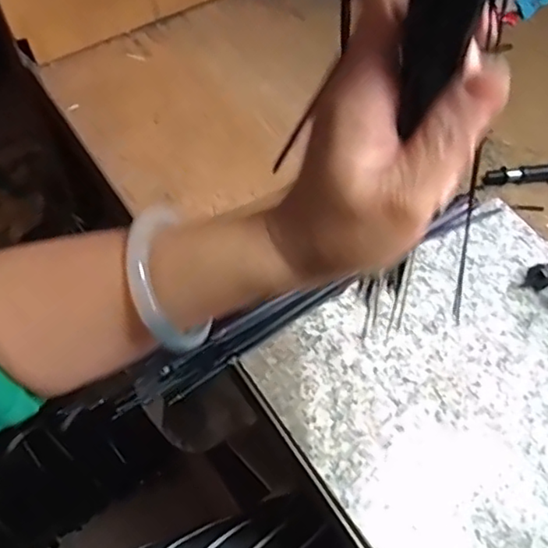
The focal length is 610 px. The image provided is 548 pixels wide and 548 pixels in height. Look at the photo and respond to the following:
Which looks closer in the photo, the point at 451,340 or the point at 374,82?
the point at 374,82

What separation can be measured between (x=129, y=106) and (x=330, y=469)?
381mm

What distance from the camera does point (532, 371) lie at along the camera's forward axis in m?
0.423

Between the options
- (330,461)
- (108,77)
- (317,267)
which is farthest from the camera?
(108,77)

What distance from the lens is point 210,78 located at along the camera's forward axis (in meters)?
0.597

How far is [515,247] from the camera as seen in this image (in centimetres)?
47.5

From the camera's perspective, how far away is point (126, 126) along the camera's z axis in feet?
1.847

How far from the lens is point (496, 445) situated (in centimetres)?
39.3

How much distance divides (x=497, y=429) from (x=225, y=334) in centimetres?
19.2

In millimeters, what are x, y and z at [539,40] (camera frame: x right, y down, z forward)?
(284, -249, 639)

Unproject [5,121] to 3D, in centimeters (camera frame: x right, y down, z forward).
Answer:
(-48.5, -27.7, 113.0)

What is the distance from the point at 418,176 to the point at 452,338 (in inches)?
9.60

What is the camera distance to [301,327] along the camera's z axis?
434 millimetres

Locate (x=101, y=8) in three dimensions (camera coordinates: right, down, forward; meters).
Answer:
(-0.162, -0.252, 0.586)

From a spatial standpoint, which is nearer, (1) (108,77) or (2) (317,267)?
(2) (317,267)

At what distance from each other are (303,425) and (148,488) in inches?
30.64

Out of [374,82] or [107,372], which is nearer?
[374,82]

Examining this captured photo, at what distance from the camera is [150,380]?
15.84 inches

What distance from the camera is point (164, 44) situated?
2.059ft

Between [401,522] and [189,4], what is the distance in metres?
0.535

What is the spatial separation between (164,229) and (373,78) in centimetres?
12.1

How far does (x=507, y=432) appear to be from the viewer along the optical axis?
15.70 inches

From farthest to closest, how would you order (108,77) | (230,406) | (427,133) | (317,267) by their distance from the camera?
(230,406)
(108,77)
(317,267)
(427,133)
